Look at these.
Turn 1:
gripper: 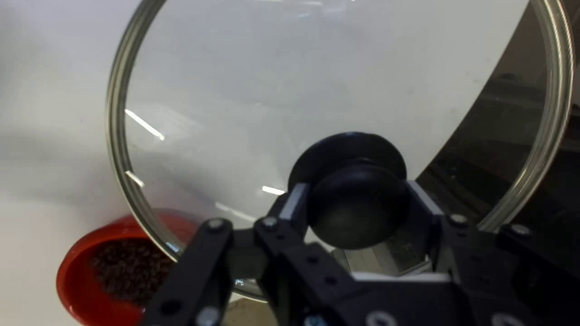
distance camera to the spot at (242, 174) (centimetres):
35.8
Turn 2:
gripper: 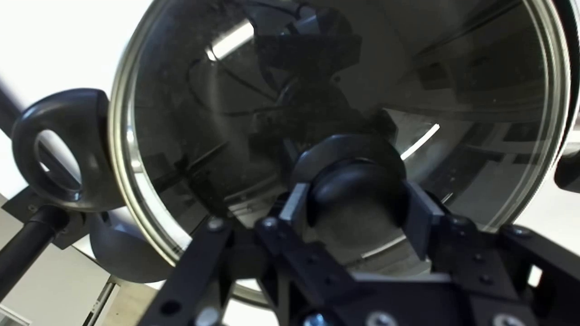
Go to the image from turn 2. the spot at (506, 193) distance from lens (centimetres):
21.1
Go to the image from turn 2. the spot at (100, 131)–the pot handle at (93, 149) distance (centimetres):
1.3
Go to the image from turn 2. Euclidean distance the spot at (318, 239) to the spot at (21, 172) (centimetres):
18.2
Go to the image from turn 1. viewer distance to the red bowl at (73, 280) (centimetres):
33.0
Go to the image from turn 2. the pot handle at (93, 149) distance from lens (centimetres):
20.1
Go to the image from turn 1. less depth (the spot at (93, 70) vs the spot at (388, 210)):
spot at (388, 210)
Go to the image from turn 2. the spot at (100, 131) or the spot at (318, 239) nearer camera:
spot at (318, 239)
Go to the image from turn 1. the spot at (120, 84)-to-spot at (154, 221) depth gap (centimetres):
3.8
